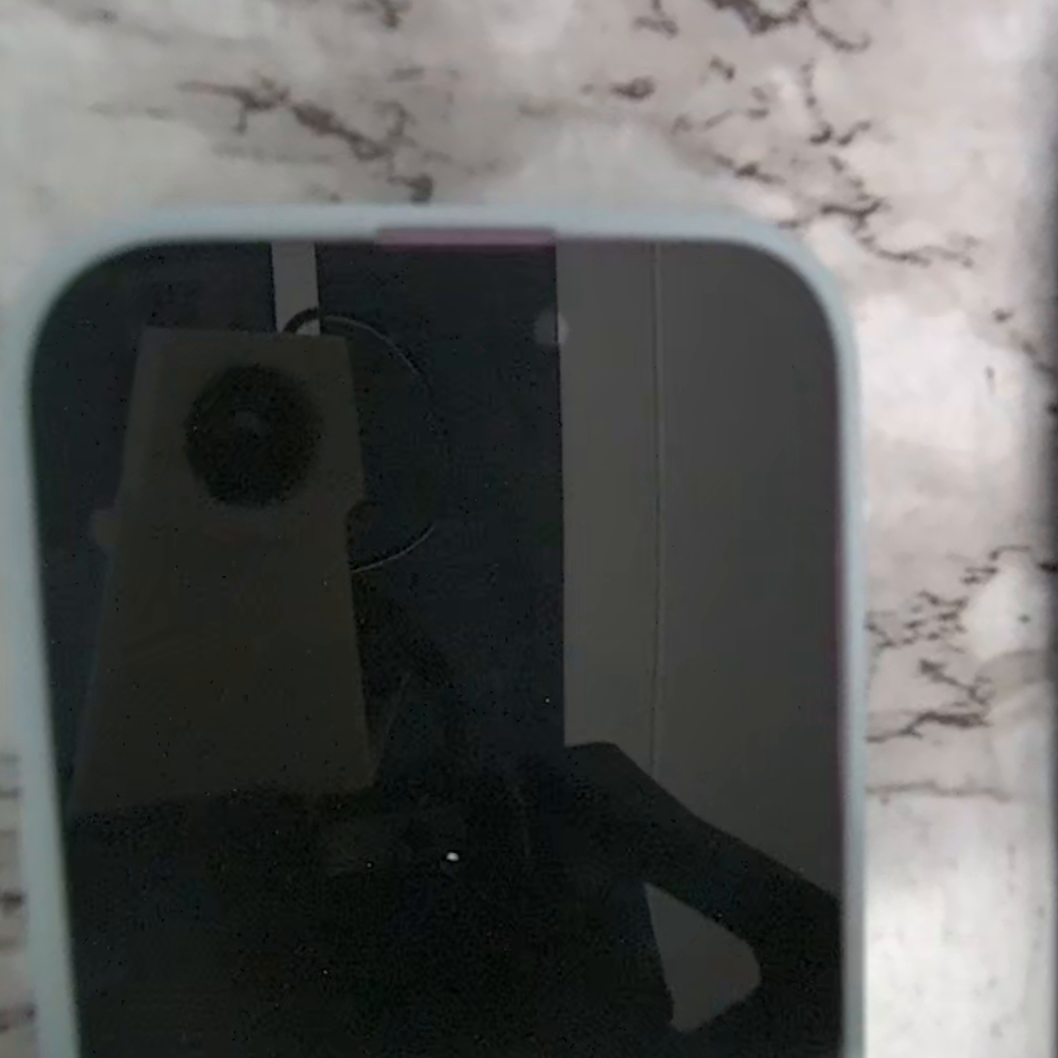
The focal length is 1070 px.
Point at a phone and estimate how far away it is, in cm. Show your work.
Position in the image: (437, 572)
Edges: (26, 839), (855, 839)
Size in the image = 855 − 26 = 829 px
True size ≈ 7.7 cm
Depth = focal length × true size / size in the image = 1070 × 7.7 / 829 = 9.9 cm
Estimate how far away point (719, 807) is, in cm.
10.4
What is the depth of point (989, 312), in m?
0.12
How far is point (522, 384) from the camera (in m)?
0.10
